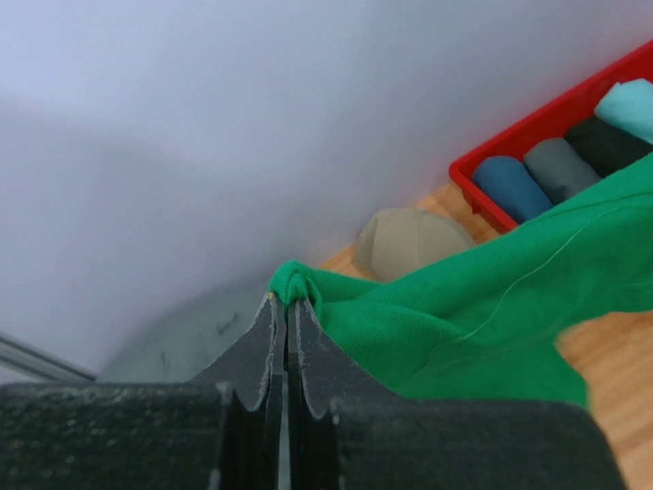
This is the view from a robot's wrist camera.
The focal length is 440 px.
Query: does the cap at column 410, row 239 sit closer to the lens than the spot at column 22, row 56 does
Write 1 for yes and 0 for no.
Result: 0
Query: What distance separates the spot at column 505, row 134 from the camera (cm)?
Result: 70.0cm, roughly.
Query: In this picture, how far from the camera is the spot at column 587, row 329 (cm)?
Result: About 58.9cm.
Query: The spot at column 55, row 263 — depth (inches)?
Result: It's 20.9in away.
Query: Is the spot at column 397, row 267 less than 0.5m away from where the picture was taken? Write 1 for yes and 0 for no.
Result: 0
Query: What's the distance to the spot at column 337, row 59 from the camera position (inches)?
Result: The camera is 20.8in from the spot at column 337, row 59.
